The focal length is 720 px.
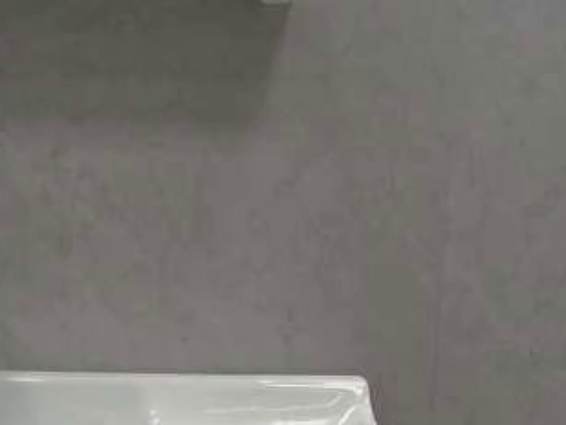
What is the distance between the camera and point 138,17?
691mm

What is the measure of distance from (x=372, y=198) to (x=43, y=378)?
369mm

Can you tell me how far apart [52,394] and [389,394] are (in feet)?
1.119

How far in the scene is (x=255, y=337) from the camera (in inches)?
28.14

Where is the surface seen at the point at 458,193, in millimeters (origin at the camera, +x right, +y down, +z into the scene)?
(175, -18, 735)

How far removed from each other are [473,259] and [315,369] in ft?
0.642

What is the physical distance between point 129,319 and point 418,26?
15.81 inches

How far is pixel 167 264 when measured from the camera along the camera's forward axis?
701mm

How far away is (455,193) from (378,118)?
108mm

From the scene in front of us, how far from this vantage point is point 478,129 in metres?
0.735

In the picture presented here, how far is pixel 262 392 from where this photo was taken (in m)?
0.690

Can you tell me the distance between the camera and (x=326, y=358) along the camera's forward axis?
2.378ft

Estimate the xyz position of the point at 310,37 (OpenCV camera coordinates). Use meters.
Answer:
(0.025, -0.165, 0.711)

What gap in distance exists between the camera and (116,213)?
2.276 ft

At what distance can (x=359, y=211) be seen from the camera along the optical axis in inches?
28.49

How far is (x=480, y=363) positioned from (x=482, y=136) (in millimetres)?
232

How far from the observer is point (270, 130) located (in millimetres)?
710

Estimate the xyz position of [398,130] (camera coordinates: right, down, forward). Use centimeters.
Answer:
(11.2, -7.8, 72.5)
